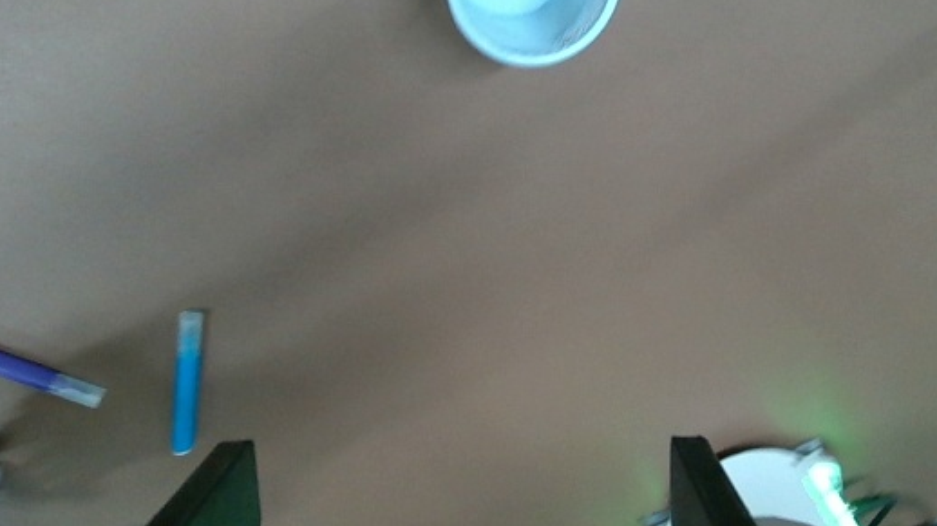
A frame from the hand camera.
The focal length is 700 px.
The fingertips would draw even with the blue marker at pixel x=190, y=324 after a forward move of 34.5 cm.
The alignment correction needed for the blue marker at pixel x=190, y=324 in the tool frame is 22.2 cm to the left and 7.5 cm down.
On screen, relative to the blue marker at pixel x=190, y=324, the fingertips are lower.
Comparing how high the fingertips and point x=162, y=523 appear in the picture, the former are higher.
